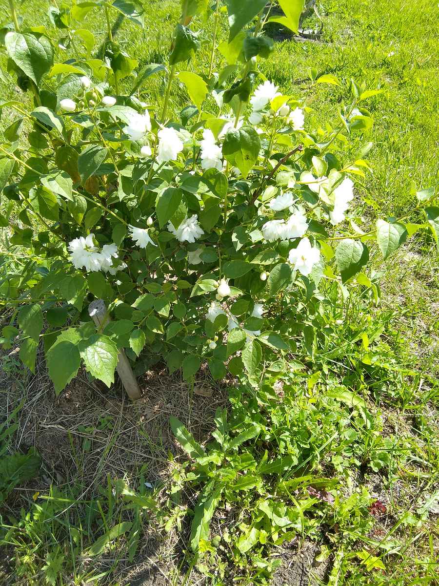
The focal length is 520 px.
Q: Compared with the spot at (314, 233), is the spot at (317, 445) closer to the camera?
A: Nope
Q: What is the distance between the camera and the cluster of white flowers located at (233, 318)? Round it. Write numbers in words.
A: Eighty-nine centimetres
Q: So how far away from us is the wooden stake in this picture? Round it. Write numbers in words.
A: One hundred two centimetres
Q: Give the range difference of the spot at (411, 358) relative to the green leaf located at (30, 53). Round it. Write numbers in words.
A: Fifty-seven centimetres
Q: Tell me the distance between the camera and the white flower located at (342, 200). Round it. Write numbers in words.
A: Seventy-seven centimetres
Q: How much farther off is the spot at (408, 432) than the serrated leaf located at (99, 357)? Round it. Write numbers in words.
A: Forty-six centimetres
